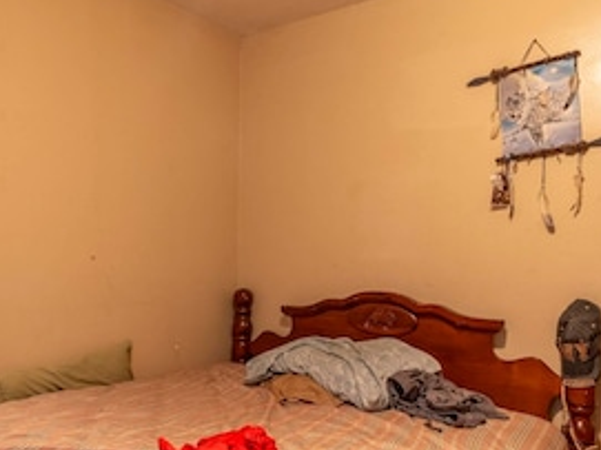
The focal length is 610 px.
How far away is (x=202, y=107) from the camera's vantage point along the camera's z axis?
296 cm

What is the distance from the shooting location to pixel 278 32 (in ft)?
10.1

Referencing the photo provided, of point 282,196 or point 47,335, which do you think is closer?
point 47,335

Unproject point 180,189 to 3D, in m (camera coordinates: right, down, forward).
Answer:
(-0.57, -0.16, 2.81)

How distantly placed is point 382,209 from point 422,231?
21cm

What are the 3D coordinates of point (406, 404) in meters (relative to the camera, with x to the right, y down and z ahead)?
(0.36, 0.63, 2.10)

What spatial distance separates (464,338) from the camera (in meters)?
2.41

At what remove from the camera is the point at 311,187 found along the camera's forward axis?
290cm

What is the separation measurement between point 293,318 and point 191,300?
49 centimetres

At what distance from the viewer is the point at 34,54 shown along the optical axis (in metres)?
2.21

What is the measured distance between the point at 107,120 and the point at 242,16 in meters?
0.89

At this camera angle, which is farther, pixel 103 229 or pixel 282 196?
pixel 282 196

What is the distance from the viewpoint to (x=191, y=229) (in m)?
2.86

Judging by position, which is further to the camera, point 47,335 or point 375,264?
point 375,264

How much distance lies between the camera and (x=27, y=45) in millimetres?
2194

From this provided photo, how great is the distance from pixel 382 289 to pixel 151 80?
4.49 ft

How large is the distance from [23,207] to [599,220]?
81.1 inches

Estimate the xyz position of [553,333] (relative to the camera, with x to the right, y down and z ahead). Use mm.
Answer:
(905, 406, 2286)

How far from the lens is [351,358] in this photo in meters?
2.29

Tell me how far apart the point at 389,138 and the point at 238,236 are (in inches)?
36.5

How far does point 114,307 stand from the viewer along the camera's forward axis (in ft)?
8.11
